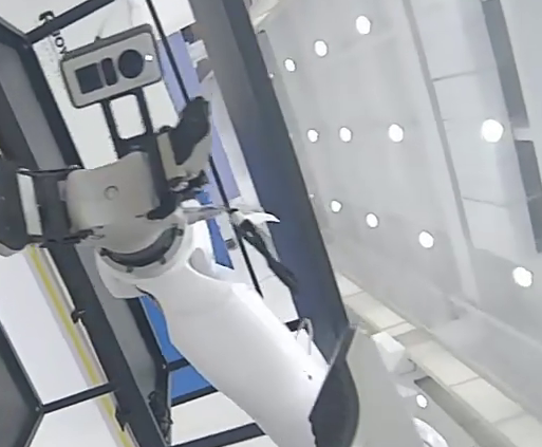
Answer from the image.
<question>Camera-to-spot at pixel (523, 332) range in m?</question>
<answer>5.56</answer>
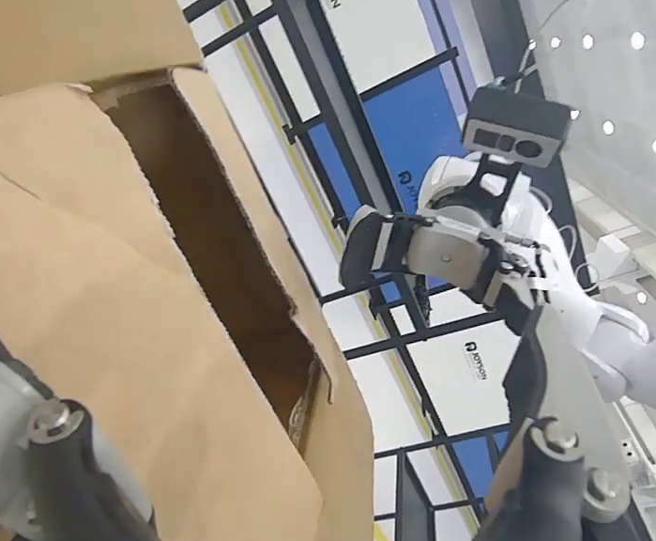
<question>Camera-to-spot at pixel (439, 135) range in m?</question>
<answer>2.93</answer>
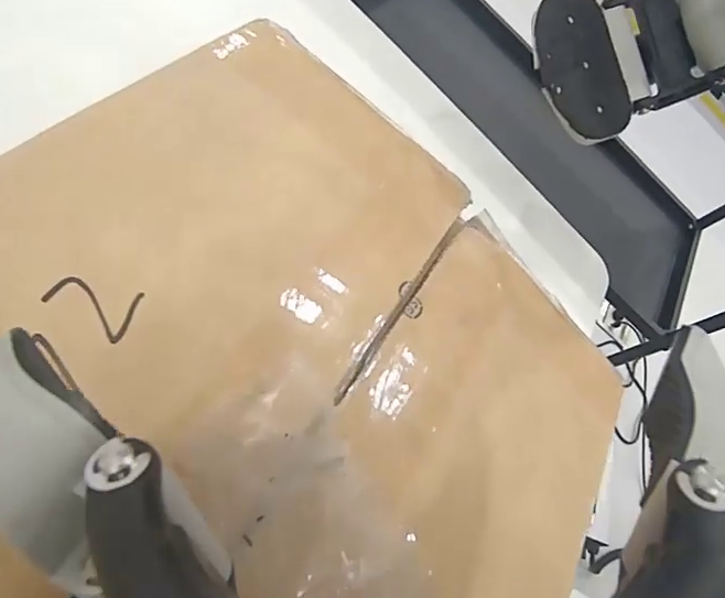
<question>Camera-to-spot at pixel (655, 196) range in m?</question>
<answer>1.03</answer>
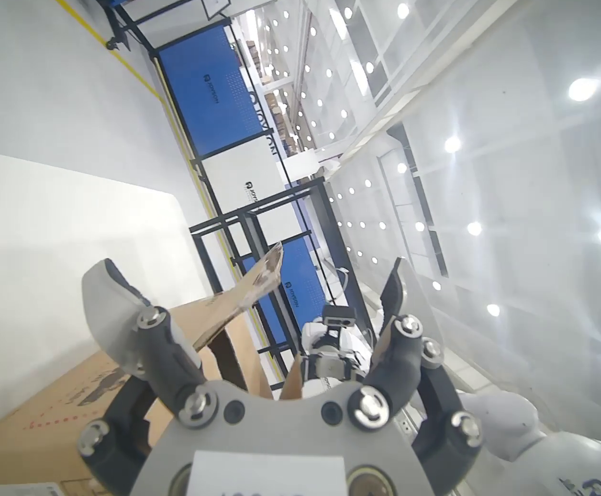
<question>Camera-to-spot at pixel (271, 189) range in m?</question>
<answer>3.04</answer>
